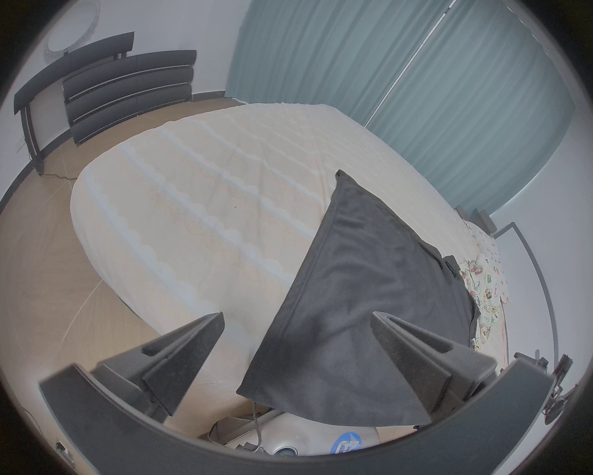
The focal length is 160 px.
Distance of point x=255, y=295 from the lens? [millimeters] Number only.
152
If I drew a straight line from point x=223, y=211 to point x=255, y=295, how long would it be? [millimeters] Number only.
107
For point x=394, y=268 and point x=204, y=348, whose distance to the camera is larger?
point x=394, y=268
Tell me the distance from the viewpoint to point x=223, y=211. [millimeters] Number only.
185
How far away does point x=259, y=330 sit from the point where this was shot? [millimeters] Number only.
136
